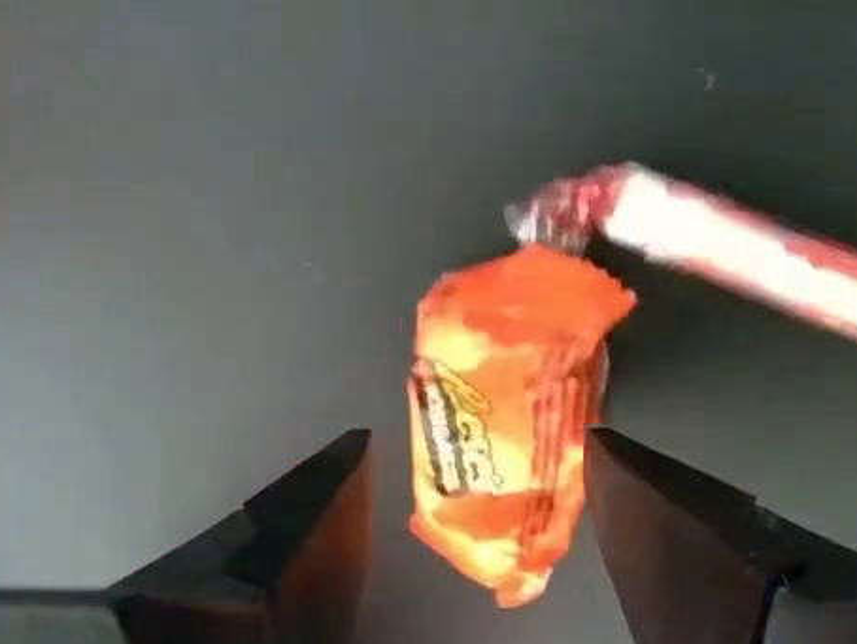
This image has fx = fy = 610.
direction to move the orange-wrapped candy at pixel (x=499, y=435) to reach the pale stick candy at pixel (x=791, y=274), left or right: right
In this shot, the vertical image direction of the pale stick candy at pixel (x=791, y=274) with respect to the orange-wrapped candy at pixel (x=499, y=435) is up.
